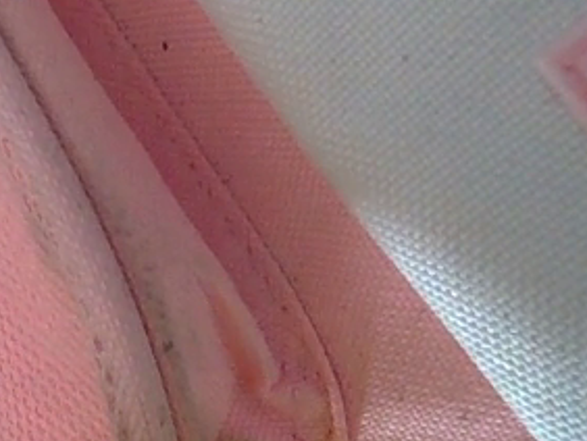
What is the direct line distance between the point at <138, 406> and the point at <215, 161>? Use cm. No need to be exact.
About 5 cm
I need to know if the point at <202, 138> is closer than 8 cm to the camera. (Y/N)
N
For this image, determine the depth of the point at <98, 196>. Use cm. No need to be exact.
About 9 cm
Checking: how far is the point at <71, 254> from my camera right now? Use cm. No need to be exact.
About 9 cm
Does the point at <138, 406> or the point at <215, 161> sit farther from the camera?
The point at <215, 161>
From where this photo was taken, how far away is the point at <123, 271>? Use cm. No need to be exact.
About 9 cm
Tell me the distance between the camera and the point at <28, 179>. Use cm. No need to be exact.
About 9 cm
